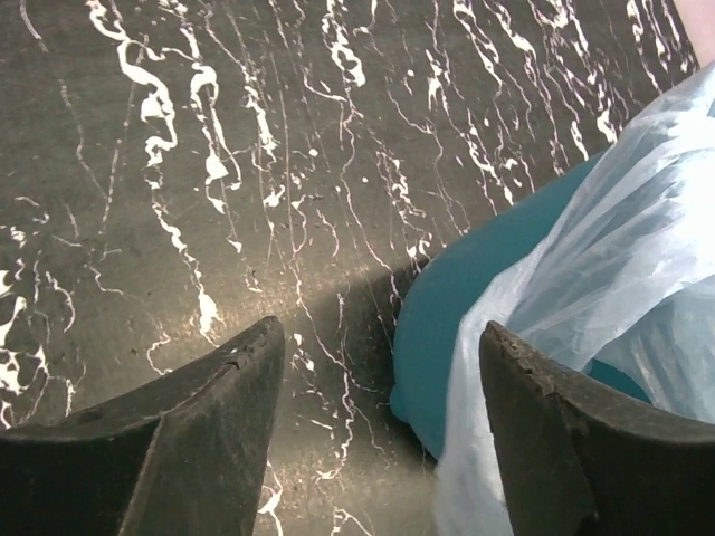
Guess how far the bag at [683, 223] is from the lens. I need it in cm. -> Roughly 12.7 cm.
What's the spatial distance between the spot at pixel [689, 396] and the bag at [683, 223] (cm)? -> Best guess: 4.7 cm.
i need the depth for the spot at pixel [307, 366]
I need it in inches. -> About 14.5 in.
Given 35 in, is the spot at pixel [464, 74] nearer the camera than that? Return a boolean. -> True
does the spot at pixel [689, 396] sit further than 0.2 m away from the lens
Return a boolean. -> False
